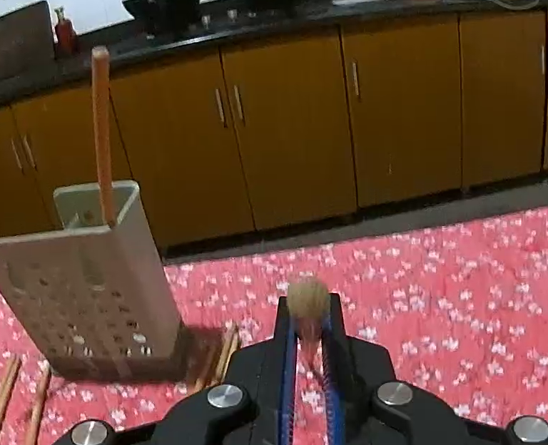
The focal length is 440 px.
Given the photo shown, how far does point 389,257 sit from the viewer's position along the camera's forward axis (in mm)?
405

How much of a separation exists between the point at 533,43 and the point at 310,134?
871 millimetres

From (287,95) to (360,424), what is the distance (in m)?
1.329

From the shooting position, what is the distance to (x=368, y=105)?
1.362 m

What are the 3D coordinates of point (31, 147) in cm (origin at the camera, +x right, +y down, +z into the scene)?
(-83.5, -24.2, 133.3)

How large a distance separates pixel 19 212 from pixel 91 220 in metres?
1.403

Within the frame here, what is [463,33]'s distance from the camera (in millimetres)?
1248

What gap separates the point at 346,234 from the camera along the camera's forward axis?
1529 millimetres

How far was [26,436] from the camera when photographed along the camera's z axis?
0.269 m

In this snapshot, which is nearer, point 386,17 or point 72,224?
point 72,224

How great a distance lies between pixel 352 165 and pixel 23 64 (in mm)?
1480

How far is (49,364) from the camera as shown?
34.0 cm

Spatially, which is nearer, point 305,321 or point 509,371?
point 305,321

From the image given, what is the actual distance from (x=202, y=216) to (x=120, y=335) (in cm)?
123.5

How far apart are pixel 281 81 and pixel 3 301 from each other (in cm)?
107.2

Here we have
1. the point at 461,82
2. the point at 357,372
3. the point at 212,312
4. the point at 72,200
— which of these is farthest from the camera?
the point at 461,82

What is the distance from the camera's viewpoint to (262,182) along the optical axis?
147.4 centimetres

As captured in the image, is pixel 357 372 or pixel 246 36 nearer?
pixel 357 372

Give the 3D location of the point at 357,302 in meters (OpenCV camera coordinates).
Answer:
(0.069, 0.067, 0.360)

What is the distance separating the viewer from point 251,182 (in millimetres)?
1469

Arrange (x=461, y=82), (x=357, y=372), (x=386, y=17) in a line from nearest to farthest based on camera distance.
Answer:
(x=357, y=372), (x=386, y=17), (x=461, y=82)

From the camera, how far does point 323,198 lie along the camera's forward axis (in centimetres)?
152.2

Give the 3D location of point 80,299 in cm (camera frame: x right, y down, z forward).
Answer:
(-13.2, 5.4, 27.8)
